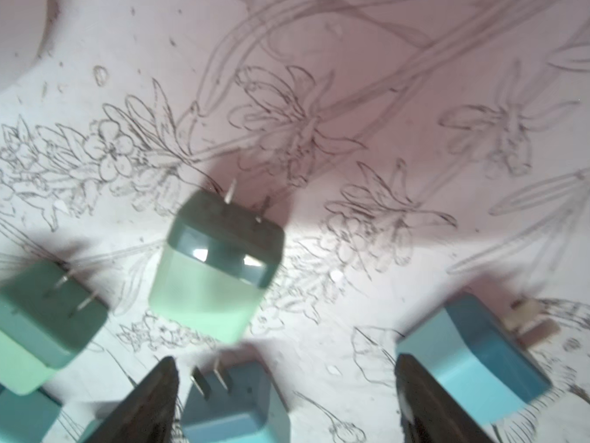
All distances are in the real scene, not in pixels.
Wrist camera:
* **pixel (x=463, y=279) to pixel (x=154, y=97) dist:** 0.149 metres.
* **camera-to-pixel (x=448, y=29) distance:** 0.098 metres.
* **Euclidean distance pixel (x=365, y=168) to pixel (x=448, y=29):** 0.051 metres.
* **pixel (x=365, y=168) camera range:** 0.117 metres.
